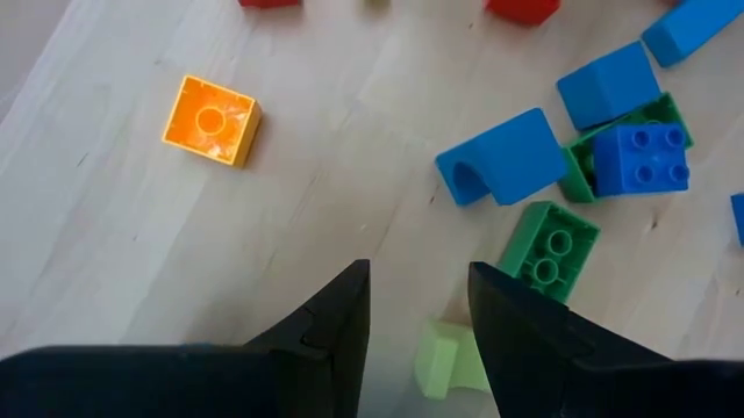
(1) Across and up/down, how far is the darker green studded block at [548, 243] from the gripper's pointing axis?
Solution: 76 mm right, 23 mm down
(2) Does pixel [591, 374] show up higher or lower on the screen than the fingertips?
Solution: Lower
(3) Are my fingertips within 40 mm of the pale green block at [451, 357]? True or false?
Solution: False
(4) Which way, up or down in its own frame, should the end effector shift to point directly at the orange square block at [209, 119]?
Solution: Up
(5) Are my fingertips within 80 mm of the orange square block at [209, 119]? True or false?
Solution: False
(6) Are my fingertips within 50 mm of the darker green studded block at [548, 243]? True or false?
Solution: False
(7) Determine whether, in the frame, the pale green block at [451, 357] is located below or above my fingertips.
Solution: Below
